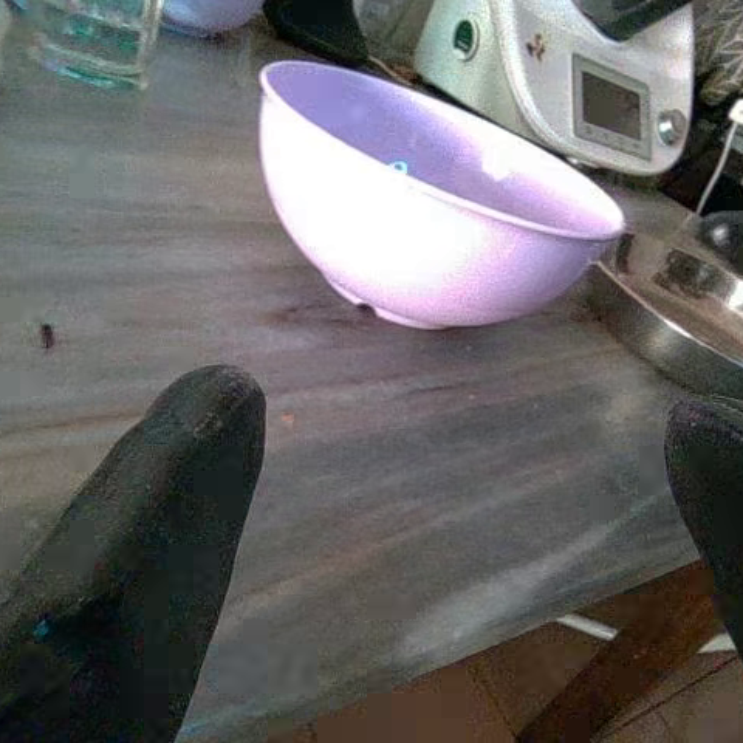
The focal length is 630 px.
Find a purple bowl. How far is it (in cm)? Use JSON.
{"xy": [424, 192], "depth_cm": 17.0}
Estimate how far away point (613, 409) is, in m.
0.250
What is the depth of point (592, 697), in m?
0.756
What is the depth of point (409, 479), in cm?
17.1
